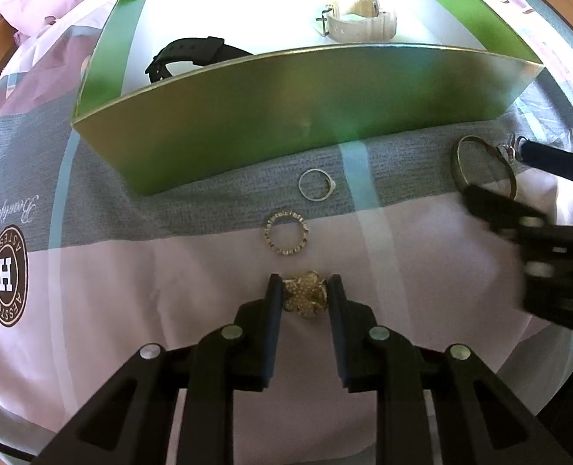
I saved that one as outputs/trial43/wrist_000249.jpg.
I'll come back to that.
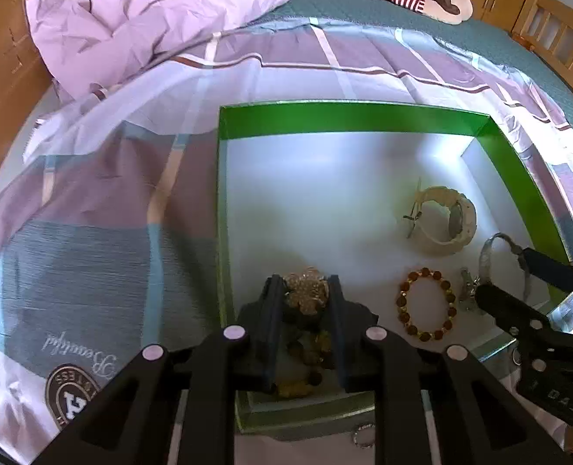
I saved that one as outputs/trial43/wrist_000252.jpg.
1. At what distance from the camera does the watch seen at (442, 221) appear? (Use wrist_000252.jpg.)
8.8 in
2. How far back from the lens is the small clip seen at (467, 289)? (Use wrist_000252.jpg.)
7.4 in
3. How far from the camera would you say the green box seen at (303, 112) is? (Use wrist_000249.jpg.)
4.3 in
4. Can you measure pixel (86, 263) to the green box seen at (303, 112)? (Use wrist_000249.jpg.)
5.8 in
